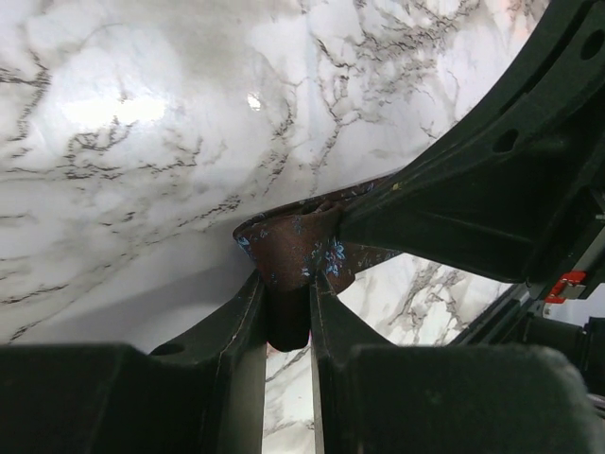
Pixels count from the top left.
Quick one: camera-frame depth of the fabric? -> 14 centimetres
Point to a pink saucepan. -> I don't see the pink saucepan anywhere in the frame.
